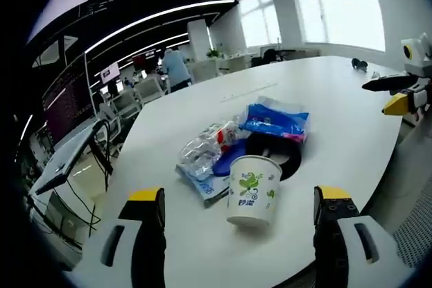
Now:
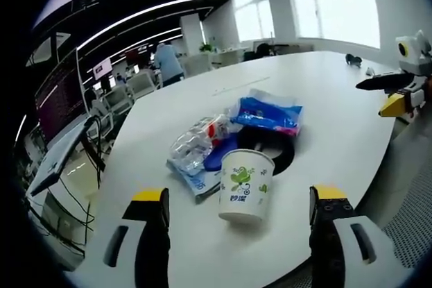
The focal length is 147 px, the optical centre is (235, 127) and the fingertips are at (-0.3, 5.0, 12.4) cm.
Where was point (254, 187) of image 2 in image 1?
[261, 192]
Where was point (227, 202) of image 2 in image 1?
[235, 207]
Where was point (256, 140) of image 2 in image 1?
[264, 146]
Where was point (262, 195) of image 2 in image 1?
[269, 200]
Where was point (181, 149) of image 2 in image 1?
[190, 155]
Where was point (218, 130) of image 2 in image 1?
[227, 136]
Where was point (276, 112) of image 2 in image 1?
[283, 119]
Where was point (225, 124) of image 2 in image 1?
[234, 131]
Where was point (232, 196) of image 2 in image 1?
[240, 201]
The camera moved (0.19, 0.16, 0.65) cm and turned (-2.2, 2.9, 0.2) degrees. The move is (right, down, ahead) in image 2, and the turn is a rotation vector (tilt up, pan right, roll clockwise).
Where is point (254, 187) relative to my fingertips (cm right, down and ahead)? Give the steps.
Match in image 1: (261, 192)
Lens distortion: small
Without the rotation = (261, 192) rotated by (2.2, -2.9, -0.2) degrees = (253, 185)
Parallax in y = 185 - 187 = -2 px, too small to triangulate
Estimated depth: about 15.2 cm
Right of the camera: about 2.1 cm
Down from the camera: about 6.6 cm
Offset = (right, down, depth) - fingertips = (2.1, 6.6, 15.2) - (-0.3, 5.0, 12.4) = (2.4, 1.6, 2.8) cm
Between the fingers? no
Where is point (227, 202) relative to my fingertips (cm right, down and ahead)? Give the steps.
Match in image 1: (235, 207)
Lens distortion: too large to triangulate
Estimated depth: about 14.3 cm
Right of the camera: about -0.9 cm
Down from the camera: about 8.1 cm
Offset = (right, down, depth) - fingertips = (-0.9, 8.1, 14.3) - (-0.3, 5.0, 12.4) = (-0.6, 3.1, 1.9) cm
Between the fingers? no
